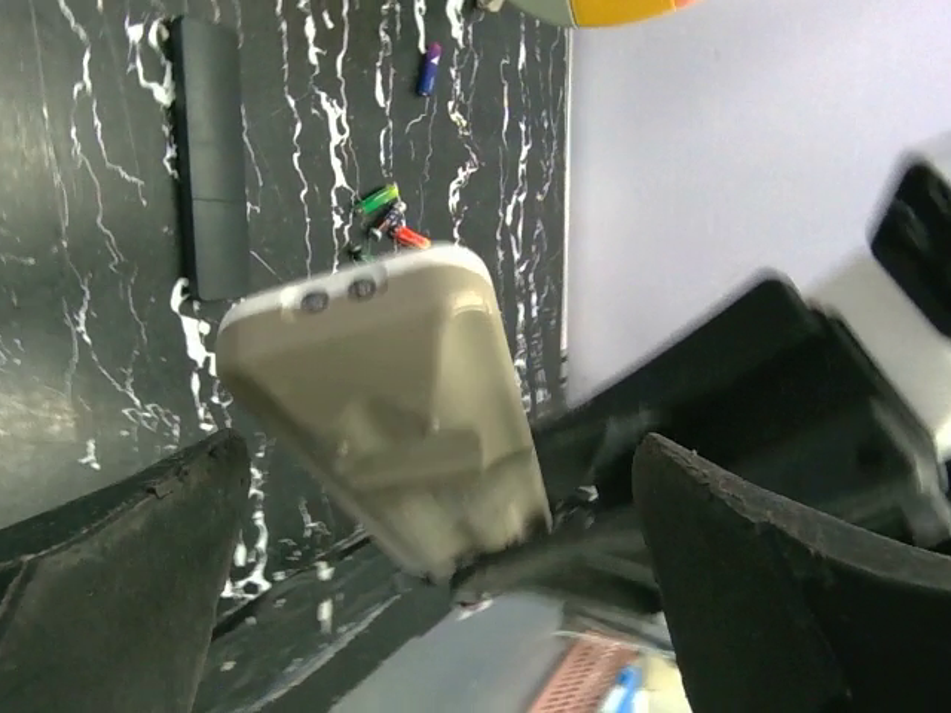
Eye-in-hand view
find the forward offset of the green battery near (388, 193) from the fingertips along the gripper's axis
0.331 m along the approach axis.

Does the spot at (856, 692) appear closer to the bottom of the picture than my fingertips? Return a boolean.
True.

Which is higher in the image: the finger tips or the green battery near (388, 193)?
The green battery near (388, 193) is higher in the image.

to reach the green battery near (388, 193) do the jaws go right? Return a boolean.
false

